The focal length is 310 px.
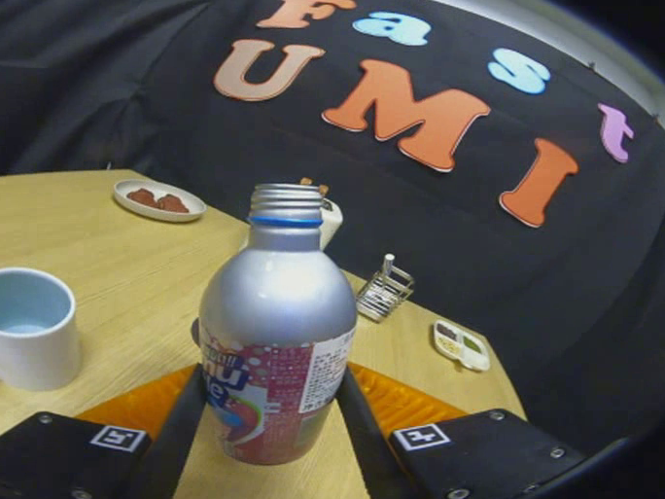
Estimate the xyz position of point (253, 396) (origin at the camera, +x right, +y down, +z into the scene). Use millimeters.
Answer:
(-29, 68, 109)

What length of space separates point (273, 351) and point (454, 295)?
30.44 inches

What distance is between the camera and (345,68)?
73.1cm

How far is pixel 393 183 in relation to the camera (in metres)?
0.769

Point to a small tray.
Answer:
(462,344)

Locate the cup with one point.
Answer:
(20, 329)

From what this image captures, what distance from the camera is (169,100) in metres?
0.827

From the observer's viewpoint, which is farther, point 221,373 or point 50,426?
point 221,373

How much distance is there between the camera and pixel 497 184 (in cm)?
71.8

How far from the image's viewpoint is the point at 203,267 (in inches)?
18.45

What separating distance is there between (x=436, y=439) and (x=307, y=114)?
2.797 ft

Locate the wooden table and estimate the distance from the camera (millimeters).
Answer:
[119,267], 345 millimeters

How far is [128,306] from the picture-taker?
0.287 metres

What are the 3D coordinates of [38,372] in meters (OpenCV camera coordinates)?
(-0.179, 0.093, 0.115)

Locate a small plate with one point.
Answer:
(158, 200)

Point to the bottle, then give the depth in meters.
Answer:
[276,335], 0.104 meters

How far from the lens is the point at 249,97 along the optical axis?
0.792 metres

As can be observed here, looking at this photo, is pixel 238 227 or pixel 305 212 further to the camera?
pixel 238 227

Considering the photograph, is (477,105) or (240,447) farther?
(477,105)

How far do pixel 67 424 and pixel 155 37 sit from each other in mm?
1173

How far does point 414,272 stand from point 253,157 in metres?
0.563

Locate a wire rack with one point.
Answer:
(384, 292)

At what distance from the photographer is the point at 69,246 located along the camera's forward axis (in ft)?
1.030
